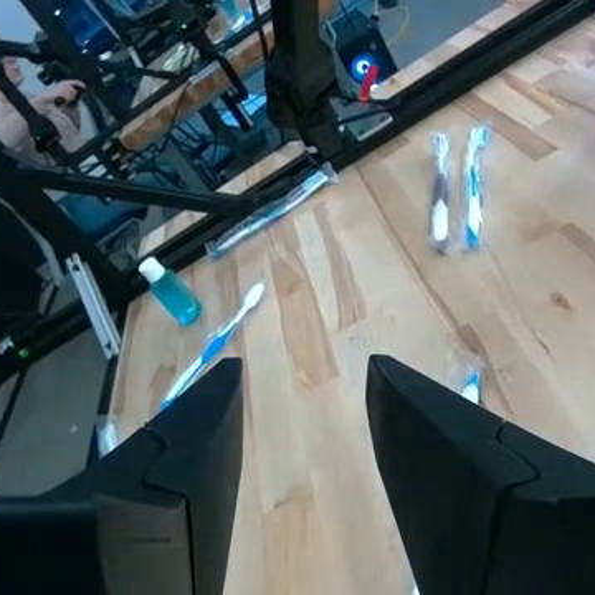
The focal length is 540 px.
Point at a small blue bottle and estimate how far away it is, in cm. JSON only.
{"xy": [169, 293], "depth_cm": 62.6}
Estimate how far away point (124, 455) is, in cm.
6.6
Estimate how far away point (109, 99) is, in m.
1.84
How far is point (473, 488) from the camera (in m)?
0.07
